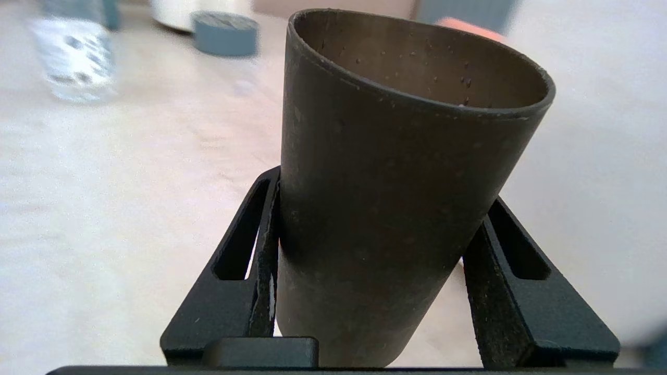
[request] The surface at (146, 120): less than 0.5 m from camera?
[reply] yes
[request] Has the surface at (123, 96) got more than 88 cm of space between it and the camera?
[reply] no
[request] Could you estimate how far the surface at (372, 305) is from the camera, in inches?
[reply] ~4.1 in
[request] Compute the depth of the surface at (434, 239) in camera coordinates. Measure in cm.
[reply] ~8.7 cm
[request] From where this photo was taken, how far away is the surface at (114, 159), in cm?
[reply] ~33.3 cm
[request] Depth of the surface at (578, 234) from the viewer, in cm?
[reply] ~21.1 cm
